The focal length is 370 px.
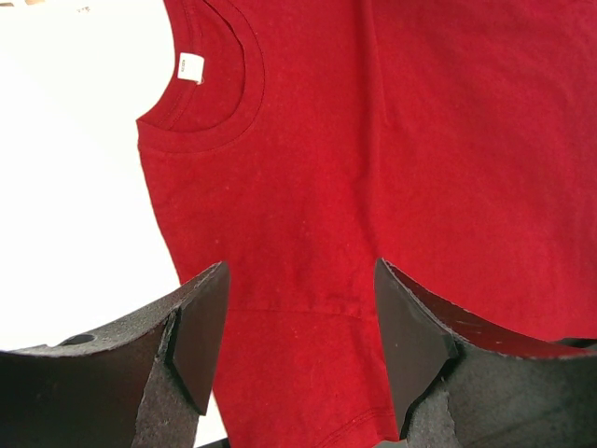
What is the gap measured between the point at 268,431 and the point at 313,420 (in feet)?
0.140

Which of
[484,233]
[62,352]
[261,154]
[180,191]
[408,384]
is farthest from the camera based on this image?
[484,233]

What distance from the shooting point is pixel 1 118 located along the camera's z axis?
0.956ft

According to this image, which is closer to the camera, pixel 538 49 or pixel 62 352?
pixel 62 352

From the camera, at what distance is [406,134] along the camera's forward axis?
1.303 ft

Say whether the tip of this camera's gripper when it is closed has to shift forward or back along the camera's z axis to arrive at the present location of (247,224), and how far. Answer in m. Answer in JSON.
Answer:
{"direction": "forward", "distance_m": 0.187}

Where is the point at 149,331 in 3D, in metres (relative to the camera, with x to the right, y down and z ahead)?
(-0.034, 0.023, 0.079)

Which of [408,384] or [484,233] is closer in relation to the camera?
[408,384]

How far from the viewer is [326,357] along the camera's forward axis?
34.3 centimetres

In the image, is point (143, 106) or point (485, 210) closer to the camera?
point (143, 106)

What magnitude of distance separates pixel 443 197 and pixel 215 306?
13.31 inches

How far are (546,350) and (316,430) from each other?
1.039 feet

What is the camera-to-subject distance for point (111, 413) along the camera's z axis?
62 mm

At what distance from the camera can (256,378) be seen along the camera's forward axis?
322 millimetres

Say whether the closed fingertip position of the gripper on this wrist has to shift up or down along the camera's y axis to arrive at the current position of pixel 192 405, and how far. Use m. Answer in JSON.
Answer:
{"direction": "down", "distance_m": 0.032}

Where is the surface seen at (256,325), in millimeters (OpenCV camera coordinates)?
(-43, 89, 327)

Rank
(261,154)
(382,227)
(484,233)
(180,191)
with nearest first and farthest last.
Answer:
(180,191) < (261,154) < (382,227) < (484,233)

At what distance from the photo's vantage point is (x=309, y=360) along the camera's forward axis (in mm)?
338

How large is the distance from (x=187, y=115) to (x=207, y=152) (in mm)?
38

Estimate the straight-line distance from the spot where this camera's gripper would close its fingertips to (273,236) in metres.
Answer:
0.194

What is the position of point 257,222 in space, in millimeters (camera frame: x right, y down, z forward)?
(-42, -3, 339)

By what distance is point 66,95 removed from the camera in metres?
0.308

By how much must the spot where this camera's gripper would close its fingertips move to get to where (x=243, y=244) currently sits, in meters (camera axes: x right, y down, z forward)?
(-0.053, -0.002, 0.184)

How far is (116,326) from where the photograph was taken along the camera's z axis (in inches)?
3.35

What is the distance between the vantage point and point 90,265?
297mm

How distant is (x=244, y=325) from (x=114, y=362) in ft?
0.891

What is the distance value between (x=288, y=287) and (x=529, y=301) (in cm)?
29.1
